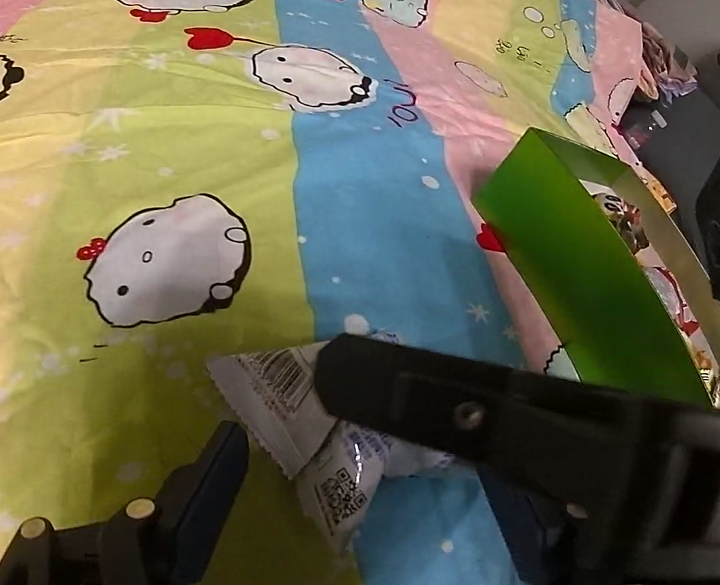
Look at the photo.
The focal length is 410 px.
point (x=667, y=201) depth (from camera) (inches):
24.2
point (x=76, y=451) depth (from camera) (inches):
3.8
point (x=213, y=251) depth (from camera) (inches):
6.4
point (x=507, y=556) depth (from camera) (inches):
5.2
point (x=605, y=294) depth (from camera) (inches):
7.6
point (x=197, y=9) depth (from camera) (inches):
11.1
